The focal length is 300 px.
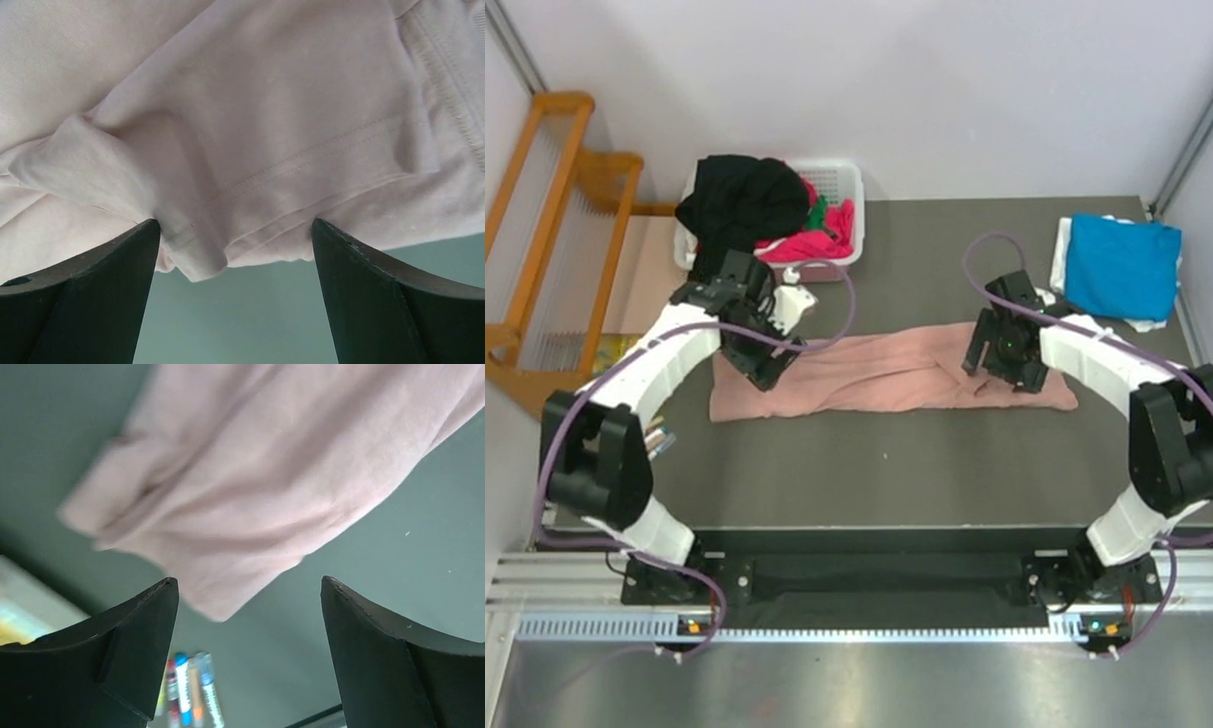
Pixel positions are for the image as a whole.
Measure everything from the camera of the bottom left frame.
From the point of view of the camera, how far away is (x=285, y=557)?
0.747 feet

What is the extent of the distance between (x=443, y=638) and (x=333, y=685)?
0.279 metres

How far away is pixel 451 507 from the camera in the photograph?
0.206 meters

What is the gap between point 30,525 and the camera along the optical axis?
249mm

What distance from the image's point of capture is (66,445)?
8.27 inches

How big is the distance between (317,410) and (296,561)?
0.107m

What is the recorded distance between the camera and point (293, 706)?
1.135 feet

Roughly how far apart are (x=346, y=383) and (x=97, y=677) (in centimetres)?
18.1

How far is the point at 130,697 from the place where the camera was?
9.2 centimetres

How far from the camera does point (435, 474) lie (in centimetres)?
19.6

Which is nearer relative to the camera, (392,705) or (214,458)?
(392,705)

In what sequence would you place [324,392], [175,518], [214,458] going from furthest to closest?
[175,518] → [214,458] → [324,392]

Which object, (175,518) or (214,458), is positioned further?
(175,518)

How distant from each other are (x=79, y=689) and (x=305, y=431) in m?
0.169

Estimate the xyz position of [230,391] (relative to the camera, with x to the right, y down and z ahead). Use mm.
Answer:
(-9, -91, 174)

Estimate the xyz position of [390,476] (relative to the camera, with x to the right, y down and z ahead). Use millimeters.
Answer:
(94, -46, 192)

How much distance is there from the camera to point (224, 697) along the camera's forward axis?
0.348 meters
